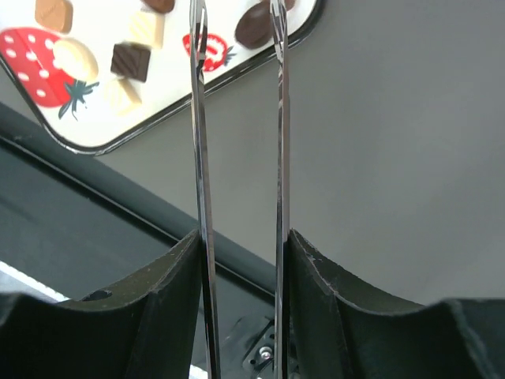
Q1. Test item: indicate whether the black rail at (95, 214) is located left or right of the gripper.
A1. left

Q2. sideways offset the dark oval chocolate at (254, 26) vs gripper
Use cm.
A2. 0.6 to the right

Q3. Given the gripper's current pointing direction, how far ahead of the fingertips is the black rail at (95, 214) in cm? Just the number.
A3. 10.0

Q4. Tell me how much farther the gripper must advance to line up with the dark oval chocolate at (254, 26). Use cm. Just the number.
A4. 16.6

